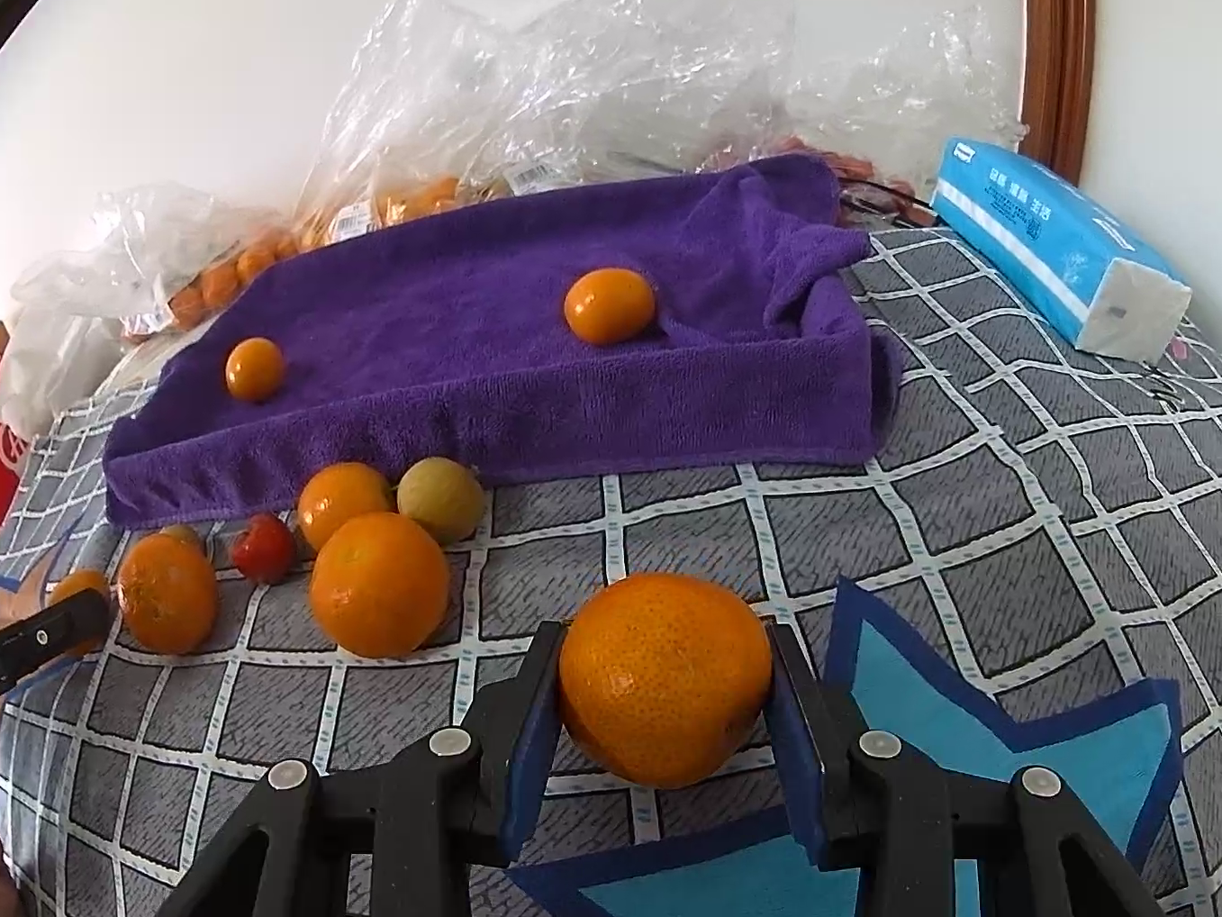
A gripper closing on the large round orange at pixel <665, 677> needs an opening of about 3.8 centimetres.
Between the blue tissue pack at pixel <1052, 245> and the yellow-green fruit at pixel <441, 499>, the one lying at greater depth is the blue tissue pack.
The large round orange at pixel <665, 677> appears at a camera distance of 8.9 centimetres.
